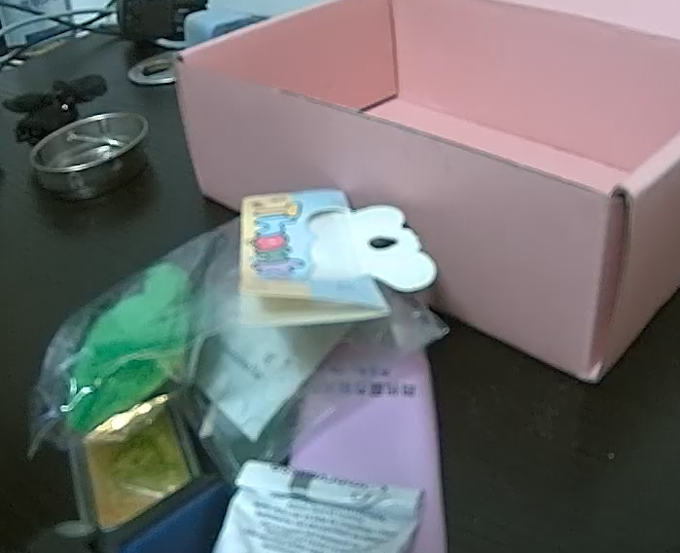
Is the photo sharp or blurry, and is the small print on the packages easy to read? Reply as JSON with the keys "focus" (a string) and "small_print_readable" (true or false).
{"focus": "blurry", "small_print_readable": false}
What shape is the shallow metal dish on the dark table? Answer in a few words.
Round, with a low rim
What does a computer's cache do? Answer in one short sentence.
It keeps frequently used data close at hand so it can be accessed faster.
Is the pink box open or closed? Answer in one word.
Open
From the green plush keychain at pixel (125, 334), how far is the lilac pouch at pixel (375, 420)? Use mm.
64 mm
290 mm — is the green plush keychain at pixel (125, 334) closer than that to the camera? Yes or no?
yes
